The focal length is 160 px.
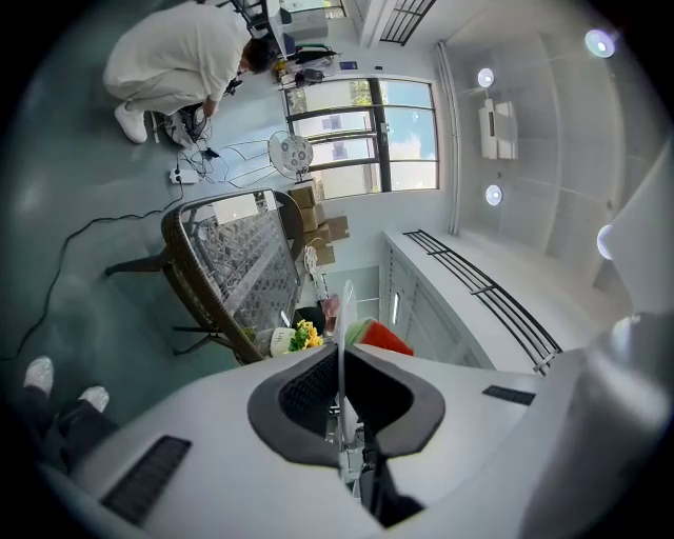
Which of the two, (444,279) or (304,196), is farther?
(304,196)

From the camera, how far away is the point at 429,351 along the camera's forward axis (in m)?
2.913

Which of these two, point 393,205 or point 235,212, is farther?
point 393,205

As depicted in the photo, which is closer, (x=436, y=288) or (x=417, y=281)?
(x=436, y=288)

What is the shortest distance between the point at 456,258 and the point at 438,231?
1.924 meters

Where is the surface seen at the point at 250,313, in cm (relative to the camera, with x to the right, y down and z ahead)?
(-26.7, 13.8, 43.7)

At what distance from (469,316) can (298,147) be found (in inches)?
112.96

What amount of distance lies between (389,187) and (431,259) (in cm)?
244.9

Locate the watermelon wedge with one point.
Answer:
(380, 338)

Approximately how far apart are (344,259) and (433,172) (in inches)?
150.77

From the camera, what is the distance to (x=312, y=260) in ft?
7.295

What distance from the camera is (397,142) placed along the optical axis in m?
3.529

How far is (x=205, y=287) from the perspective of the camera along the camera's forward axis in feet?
0.930

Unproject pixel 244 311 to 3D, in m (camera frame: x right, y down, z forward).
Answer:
(-0.269, 0.125, 0.412)

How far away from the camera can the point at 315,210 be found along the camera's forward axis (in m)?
3.342

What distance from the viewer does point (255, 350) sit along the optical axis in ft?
1.312

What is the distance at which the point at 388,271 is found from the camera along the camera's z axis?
516.9 cm

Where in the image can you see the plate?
[343,316]

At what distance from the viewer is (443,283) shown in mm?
2295
